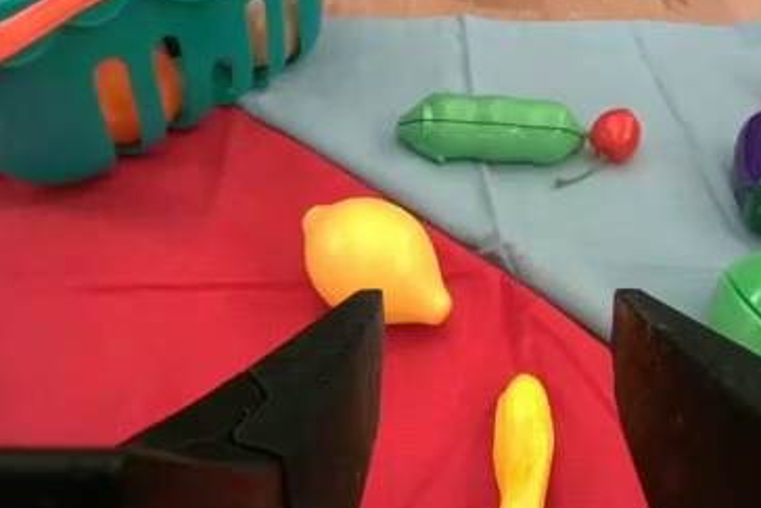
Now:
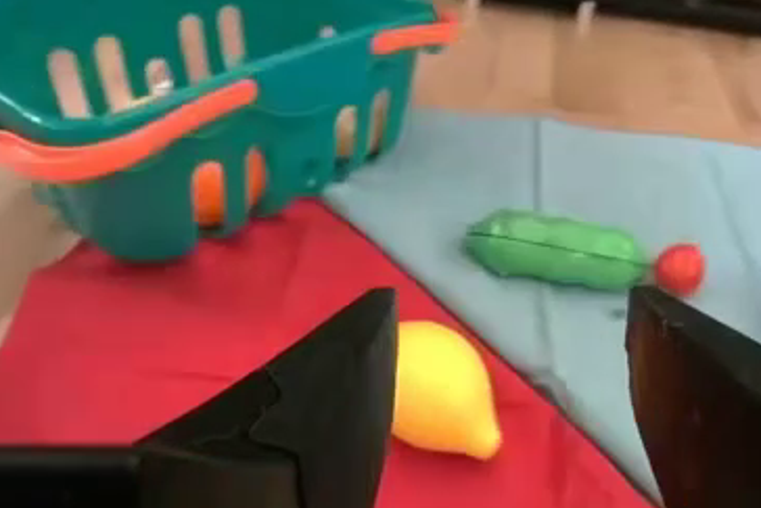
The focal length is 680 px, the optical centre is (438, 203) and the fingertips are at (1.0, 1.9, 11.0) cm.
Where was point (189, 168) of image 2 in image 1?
[87, 67]
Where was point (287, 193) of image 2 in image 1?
[204, 97]
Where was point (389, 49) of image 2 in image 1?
out of view
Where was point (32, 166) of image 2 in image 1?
out of view
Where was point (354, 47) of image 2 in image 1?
out of view
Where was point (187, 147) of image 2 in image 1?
[76, 37]
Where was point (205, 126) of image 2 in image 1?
[92, 10]
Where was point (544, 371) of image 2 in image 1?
[490, 239]
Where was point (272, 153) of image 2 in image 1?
[180, 49]
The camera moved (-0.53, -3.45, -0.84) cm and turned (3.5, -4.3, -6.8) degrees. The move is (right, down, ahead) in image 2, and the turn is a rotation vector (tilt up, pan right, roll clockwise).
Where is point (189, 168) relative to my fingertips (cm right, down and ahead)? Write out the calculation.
In image 1: (87, 67)
Lens distortion: small
With the camera's turn undone = (87, 67) rotated by (-3.5, 4.3, 6.8) degrees = (168, 78)
Disparity in y = 78 - 168 = -90 px
Pixels from centre = 78 - 203 = -125 px
Depth = (focal length × move down - pixels from centre × move ahead) / disparity = (680 × (-3.45) - (-125) × (-0.84)) / (-90) = (-2346 - 105) / (-90) = -2451 / (-90) = 27.2 cm
Right of the camera = (x - centre x) × depth / focal length = (189 - 438) × 27.2 / 680 = -10.0 cm
Down from the camera = (y - centre y) × depth / focal length = (168 - 203) × 27.2 / 680 = -1.4 cm
Offset = (right, down, depth) - fingertips = (-10.0, -1.4, 27.2) - (1.0, 1.9, 11.0) = (-11.0, -3.3, 16.2) cm
Is that point where the fingertips would close? no
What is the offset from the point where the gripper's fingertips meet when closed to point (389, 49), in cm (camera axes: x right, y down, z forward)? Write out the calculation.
In image 1: out of view, so can't triangulate
Estimated depth ≈ 32.4 cm
Right of the camera = (x - centre x) × depth / focal length = (389 - 438) × 32.4 / 680 = -2.3 cm
Down from the camera = (y - centre y) × depth / focal length = (49 - 203) × 32.4 / 680 = -7.3 cm
Offset = (right, down, depth) - fingertips = (-2.3, -7.3, 32.4) - (1.0, 1.9, 11.0) = (-3.3, -9.2, 21.4) cm
Is that point where the fingertips would close? no
